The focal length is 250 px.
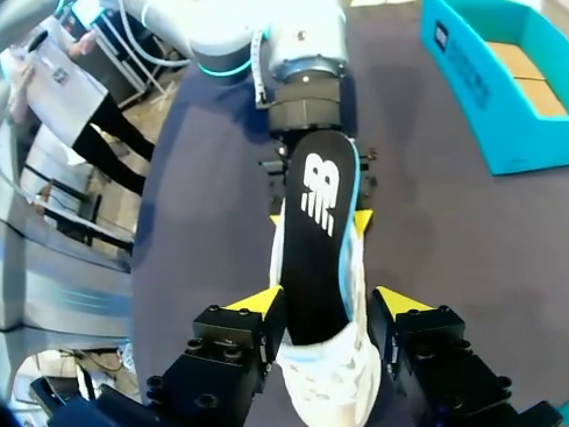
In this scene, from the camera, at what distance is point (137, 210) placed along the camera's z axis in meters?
1.609

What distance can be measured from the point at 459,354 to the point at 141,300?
488 millimetres

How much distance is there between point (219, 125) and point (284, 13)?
28.2 cm

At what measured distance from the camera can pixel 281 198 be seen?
0.285m

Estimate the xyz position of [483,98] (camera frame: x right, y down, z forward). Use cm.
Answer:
(26.6, -15.9, 22.5)

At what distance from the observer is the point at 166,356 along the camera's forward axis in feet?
1.106

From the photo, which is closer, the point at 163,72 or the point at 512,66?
the point at 512,66

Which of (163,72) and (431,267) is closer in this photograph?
(431,267)

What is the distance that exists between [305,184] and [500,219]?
27.4 cm

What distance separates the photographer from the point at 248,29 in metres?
0.231

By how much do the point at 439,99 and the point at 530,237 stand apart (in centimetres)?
27.2

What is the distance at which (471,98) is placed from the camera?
0.257 metres

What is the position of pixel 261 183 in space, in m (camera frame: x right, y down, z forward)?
(-0.036, -0.046, 0.376)

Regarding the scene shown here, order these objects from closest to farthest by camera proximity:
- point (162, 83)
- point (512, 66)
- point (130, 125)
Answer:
point (512, 66), point (130, 125), point (162, 83)

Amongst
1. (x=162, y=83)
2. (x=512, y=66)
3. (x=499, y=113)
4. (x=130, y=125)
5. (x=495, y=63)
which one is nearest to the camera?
(x=495, y=63)

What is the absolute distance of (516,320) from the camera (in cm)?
18.3

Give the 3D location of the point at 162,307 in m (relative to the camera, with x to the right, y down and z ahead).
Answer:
(-0.219, 0.163, 0.369)

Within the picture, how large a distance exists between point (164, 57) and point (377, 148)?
10.333ft

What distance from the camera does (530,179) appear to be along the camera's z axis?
22.5 centimetres

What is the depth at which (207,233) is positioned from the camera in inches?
14.97

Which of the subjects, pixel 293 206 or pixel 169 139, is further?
pixel 169 139

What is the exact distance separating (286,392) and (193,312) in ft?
0.594

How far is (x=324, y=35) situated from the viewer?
21.1cm
